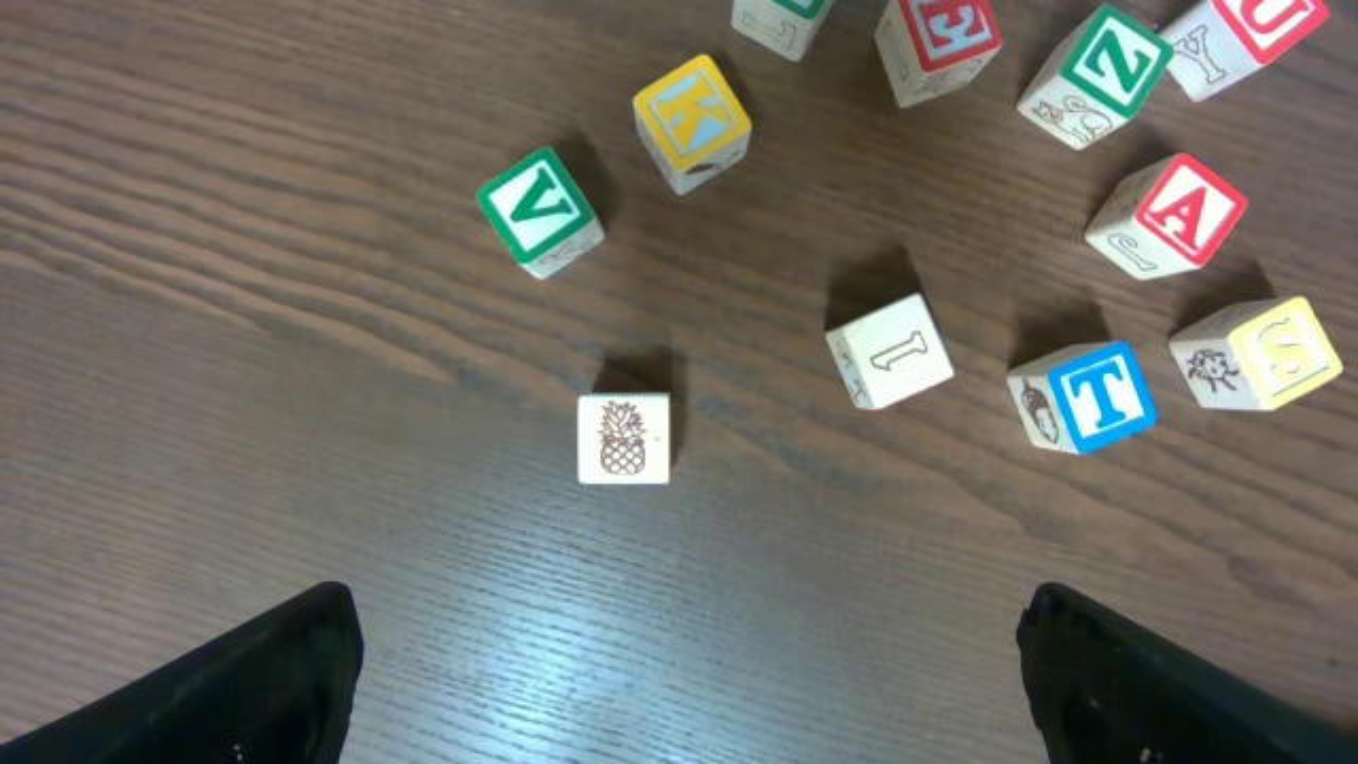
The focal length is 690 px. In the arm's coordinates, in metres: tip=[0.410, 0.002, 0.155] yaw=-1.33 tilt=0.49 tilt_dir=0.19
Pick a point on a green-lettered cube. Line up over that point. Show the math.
Green-lettered cube: pixel (535, 204)
Spot straight below the gripper: (670, 487)
Error right in the image ~ -0.045 m
Error up in the image ~ 0.098 m
Image right, in the arm's axes = (cos(yaw), sin(yaw)) = (cos(-1.33), sin(-1.33)) = (0.238, -0.971)
Image up, in the arm's axes = (-sin(yaw), cos(yaw)) = (0.971, 0.238)
Move = error right * image right + error up * image up = -0.045 * (0.238, -0.971) + 0.098 * (0.971, 0.238) = (0.084, 0.067) m
Goal = tip + move = (0.410, 0.002) + (0.084, 0.067) = (0.494, 0.069) m
Length of the move = sqrt(0.084**2 + 0.067**2) = 0.107 m
Lined up to begin with (within 0.02 m)? 0.107 >= 0.02, so no
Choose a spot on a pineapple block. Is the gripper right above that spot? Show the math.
Pineapple block: pixel (620, 421)
Spot straight below the gripper: (670, 487)
Error right in the image ~ -0.016 m
Error up in the image ~ 0.026 m
Image right, in the arm's axes = (cos(yaw), sin(yaw)) = (cos(-1.33), sin(-1.33)) = (0.238, -0.971)
Image up, in the arm's axes = (-sin(yaw), cos(yaw)) = (0.971, 0.238)
Move = error right * image right + error up * image up = -0.016 * (0.238, -0.971) + 0.026 * (0.971, 0.238) = (0.021, 0.022) m
Goal = tip + move = (0.410, 0.002) + (0.021, 0.022) = (0.431, 0.024) m
Length of the move = sqrt(0.021**2 + 0.022**2) = 0.030 m
Lined up (within 0.02 m)? 0.030 >= 0.02, so no
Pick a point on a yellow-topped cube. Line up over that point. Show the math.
Yellow-topped cube: pixel (694, 126)
Spot straight below the gripper: (670, 487)
Error right in the image ~ 0.008 m
Error up in the image ~ 0.124 m
Image right, in the arm's axes = (cos(yaw), sin(yaw)) = (cos(-1.33), sin(-1.33)) = (0.238, -0.971)
Image up, in the arm's axes = (-sin(yaw), cos(yaw)) = (0.971, 0.238)
Move = error right * image right + error up * image up = 0.008 * (0.238, -0.971) + 0.124 * (0.971, 0.238) = (0.122, 0.022) m
Goal = tip + move = (0.410, 0.002) + (0.122, 0.022) = (0.532, 0.024) m
Length of the move = sqrt(0.122**2 + 0.022**2) = 0.124 m
Lined up to begin with (within 0.02 m)? 0.124 >= 0.02, so no
